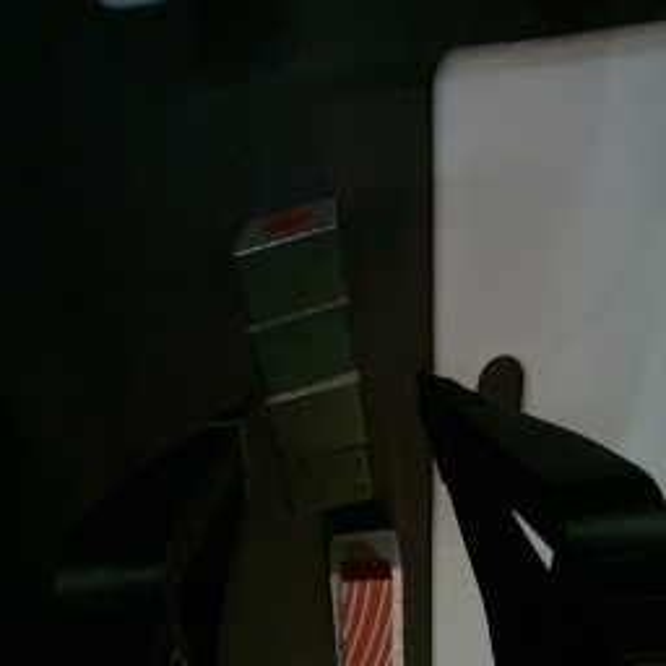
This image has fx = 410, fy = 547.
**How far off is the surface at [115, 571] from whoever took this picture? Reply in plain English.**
About 7 cm from the camera.

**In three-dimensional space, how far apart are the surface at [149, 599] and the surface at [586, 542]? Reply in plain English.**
I'd say 8 cm.

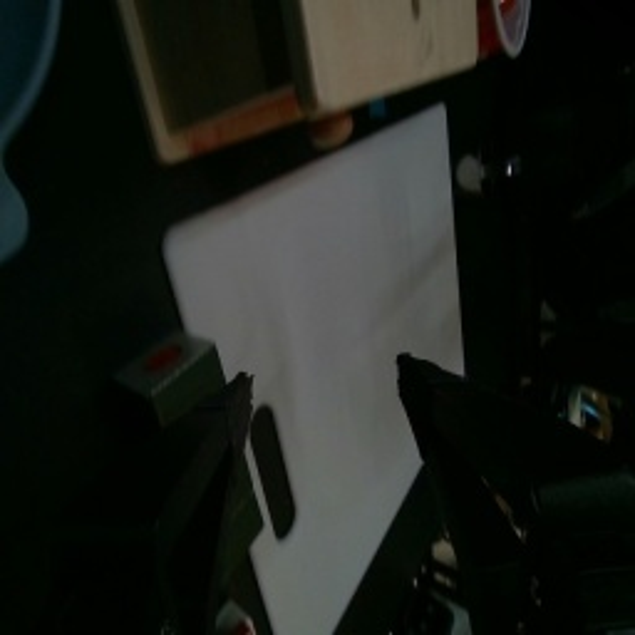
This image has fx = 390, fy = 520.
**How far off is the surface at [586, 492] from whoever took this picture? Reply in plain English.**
About 7 cm from the camera.

